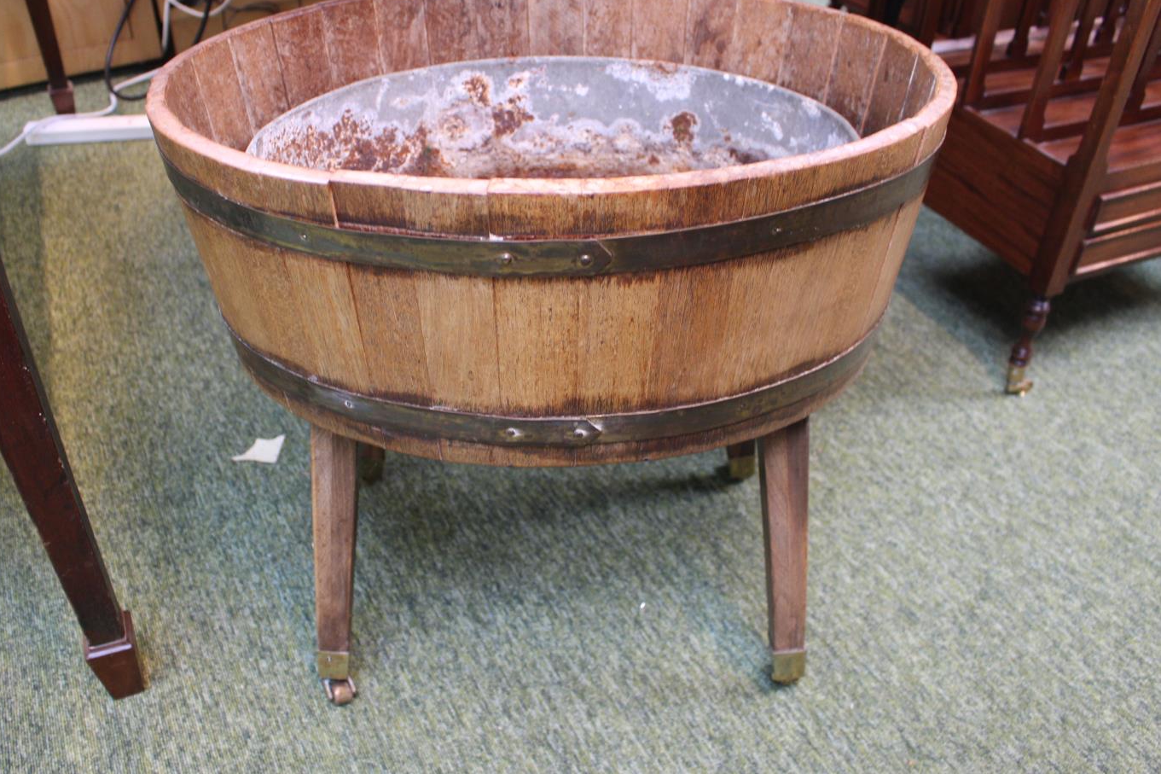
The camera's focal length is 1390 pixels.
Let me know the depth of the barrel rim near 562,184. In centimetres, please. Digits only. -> 87.0
